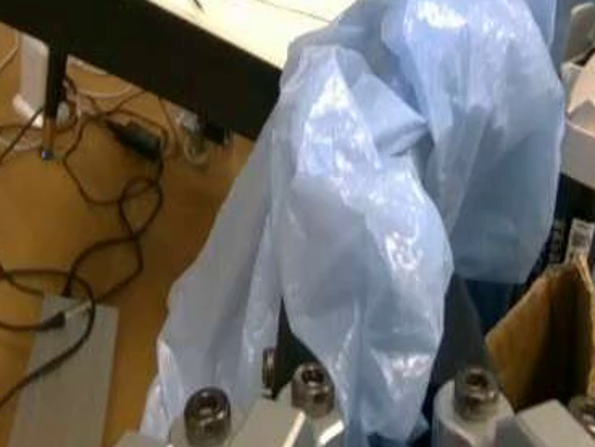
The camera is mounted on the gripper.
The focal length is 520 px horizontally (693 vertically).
Input: Estimate the camera's range to the spot at pixel (x=529, y=81). In cm, please.
Output: 11.2
Input: Say the depth of the spot at pixel (x=432, y=15). In cm, please.
Output: 10.4
Input: Using depth, how far is the spot at pixel (x=529, y=81) from the spot at pixel (x=432, y=15) in cm?
Output: 2.6
Input: Who's closer to the camera, the spot at pixel (x=18, y=254) or the spot at pixel (x=571, y=213)?
Output: spot at pixel (x=571, y=213)
Input: Tell me how far into the scene the spot at pixel (x=213, y=160) sits, measured from the camera. In cm, please.
Output: 144.1
Input: Camera distance of the spot at pixel (x=152, y=157) in cm?
Output: 134.8
